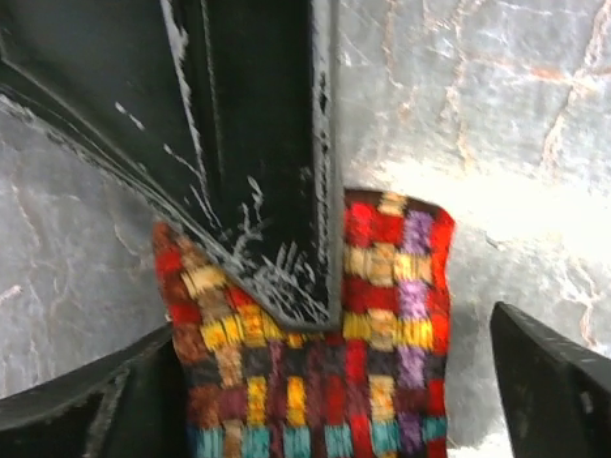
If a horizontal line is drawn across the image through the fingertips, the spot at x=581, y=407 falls below it.
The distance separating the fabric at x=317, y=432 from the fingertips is 5 centimetres.
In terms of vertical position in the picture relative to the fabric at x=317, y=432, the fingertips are further up.
